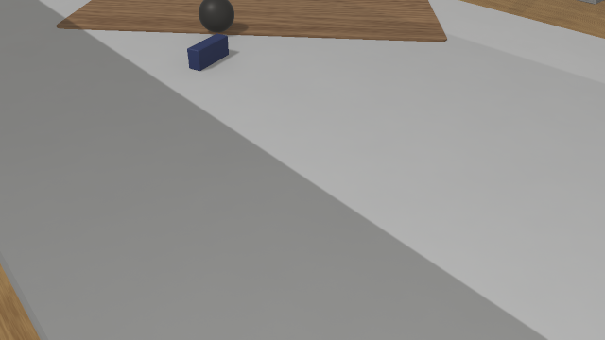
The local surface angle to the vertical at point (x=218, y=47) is 0 degrees.
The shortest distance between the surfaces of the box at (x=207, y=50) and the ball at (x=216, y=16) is 4 centimeters.
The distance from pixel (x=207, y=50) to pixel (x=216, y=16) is 8 centimeters.
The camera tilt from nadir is 55 degrees.
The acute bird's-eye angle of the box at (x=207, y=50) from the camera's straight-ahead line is 27 degrees.
